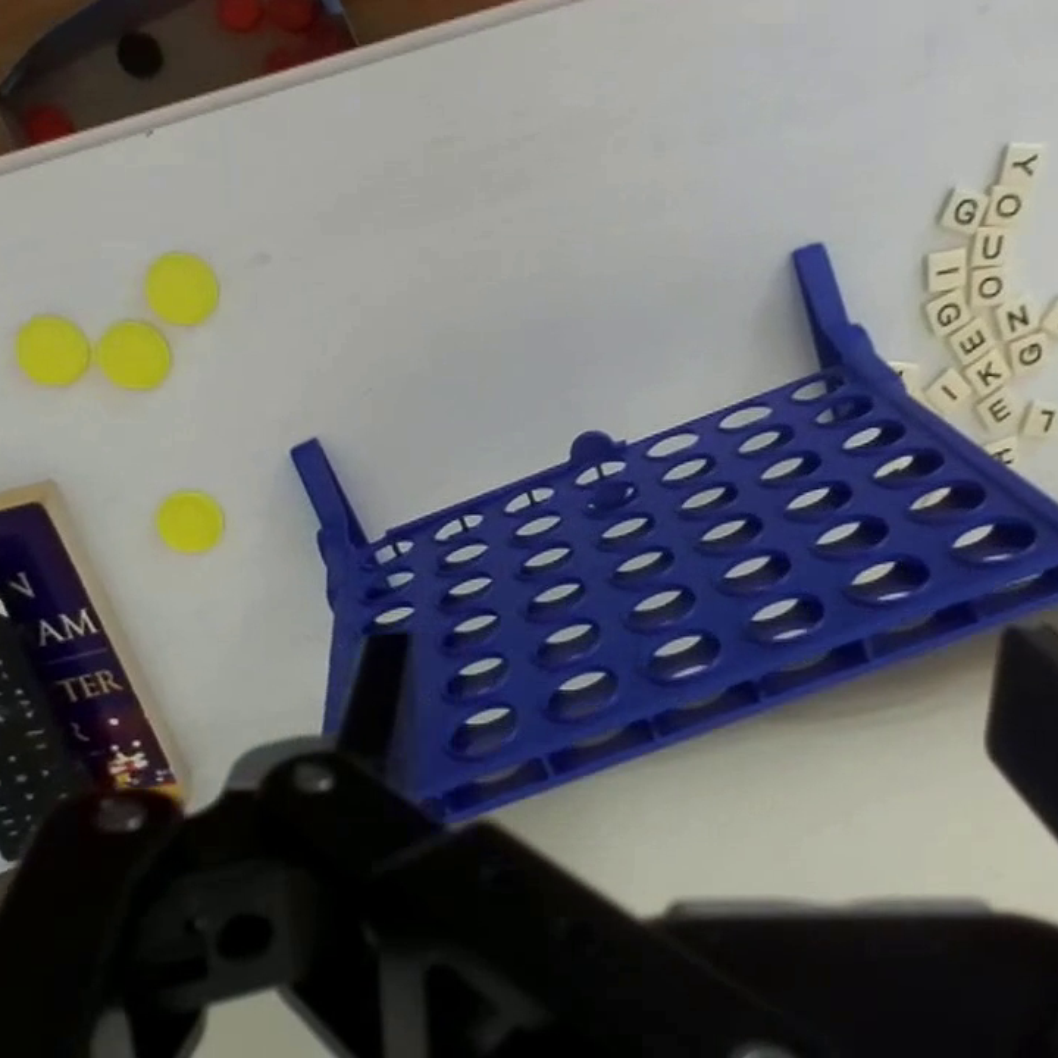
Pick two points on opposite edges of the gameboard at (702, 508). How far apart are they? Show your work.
Actual span ≈ 25.6 cm
Opposite edges: (332, 644), (942, 421)
Span in the image = √((942 - 332)² + (644 - 421)²) = 649 px
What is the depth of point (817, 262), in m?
0.522
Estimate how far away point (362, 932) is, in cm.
10.0
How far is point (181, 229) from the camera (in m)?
0.493
